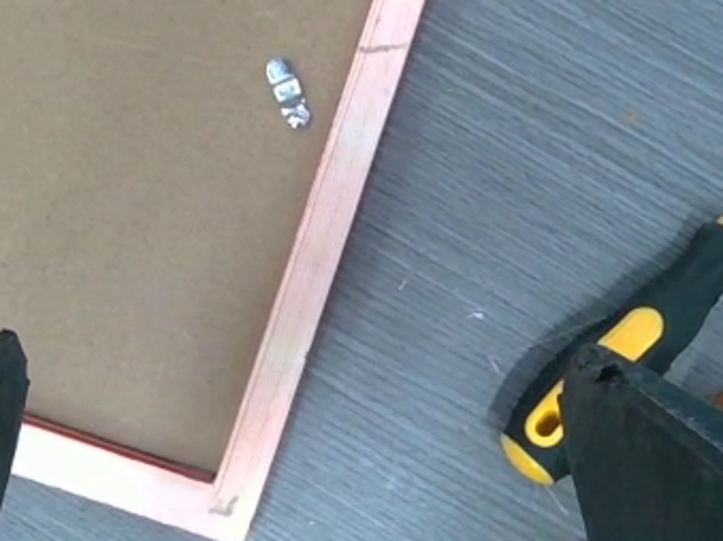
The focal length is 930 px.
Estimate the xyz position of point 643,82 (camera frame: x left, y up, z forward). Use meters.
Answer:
(-0.092, 0.062, 0.307)

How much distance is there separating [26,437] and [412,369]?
12.5 cm

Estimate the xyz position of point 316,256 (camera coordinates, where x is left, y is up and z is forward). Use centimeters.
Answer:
(1.4, 0.4, 28.6)

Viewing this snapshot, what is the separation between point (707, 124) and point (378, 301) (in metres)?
0.123

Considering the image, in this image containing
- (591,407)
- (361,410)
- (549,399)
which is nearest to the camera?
(591,407)

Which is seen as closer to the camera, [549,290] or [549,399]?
[549,399]

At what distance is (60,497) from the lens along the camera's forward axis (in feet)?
0.975

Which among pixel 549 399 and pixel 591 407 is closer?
pixel 591 407

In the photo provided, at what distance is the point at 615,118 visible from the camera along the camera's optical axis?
307 millimetres

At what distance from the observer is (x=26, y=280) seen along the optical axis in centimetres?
29.4

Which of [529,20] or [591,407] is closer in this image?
[591,407]

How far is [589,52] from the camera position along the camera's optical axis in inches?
12.06

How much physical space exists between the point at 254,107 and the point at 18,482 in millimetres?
145

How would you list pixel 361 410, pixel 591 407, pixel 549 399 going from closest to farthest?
pixel 591 407 < pixel 549 399 < pixel 361 410

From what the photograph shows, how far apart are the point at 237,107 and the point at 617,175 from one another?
12.6 cm

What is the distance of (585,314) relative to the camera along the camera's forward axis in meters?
0.307

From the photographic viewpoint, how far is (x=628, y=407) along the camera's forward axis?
122 mm

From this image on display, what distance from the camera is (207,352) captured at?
296mm

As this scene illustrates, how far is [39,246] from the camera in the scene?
294mm

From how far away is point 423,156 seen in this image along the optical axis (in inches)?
11.95

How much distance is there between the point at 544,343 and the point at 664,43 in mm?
106

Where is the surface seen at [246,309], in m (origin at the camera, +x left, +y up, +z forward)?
(0.037, -0.013, 0.297)

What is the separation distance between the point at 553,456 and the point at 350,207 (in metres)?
0.096
